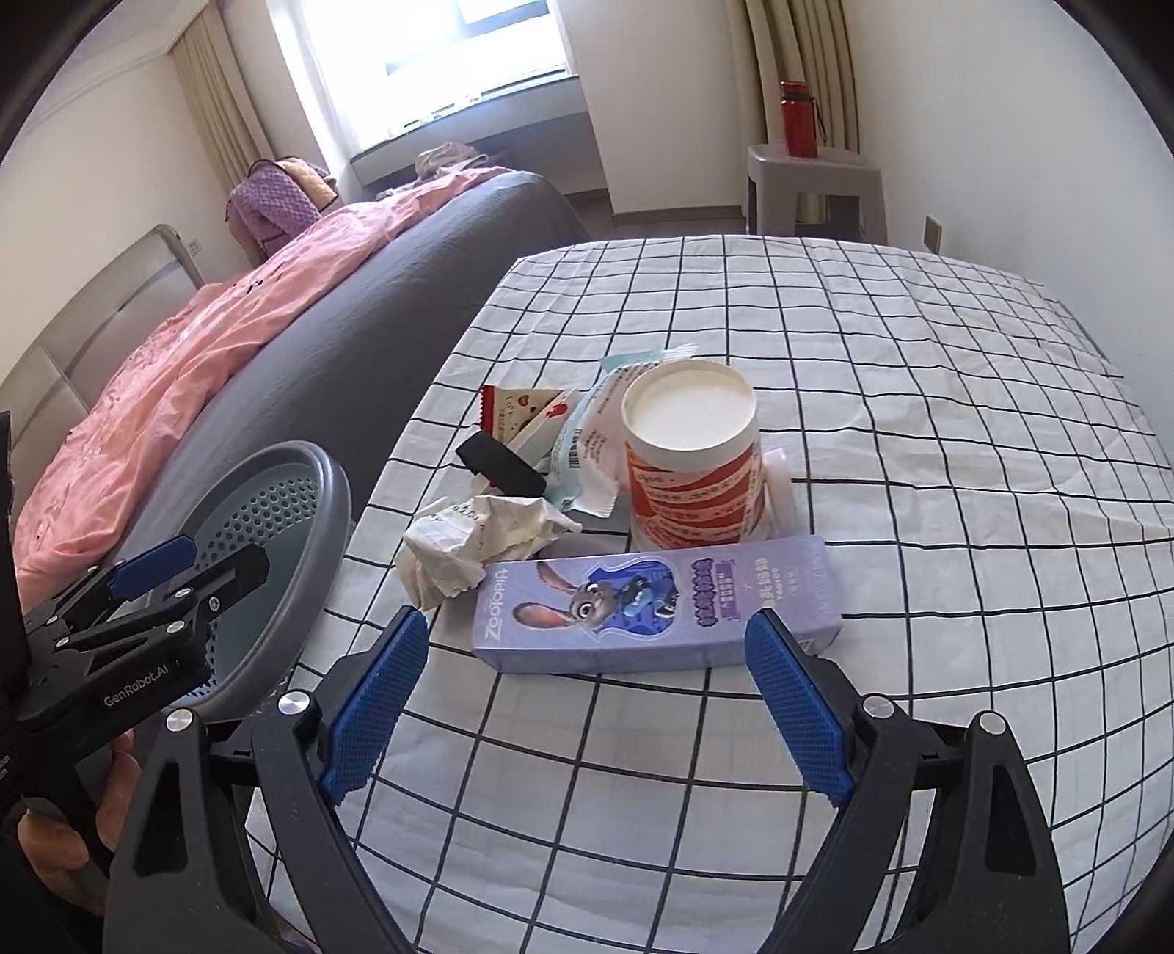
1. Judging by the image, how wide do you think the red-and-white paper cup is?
~52mm
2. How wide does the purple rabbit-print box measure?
~49mm
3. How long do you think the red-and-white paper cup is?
~78mm
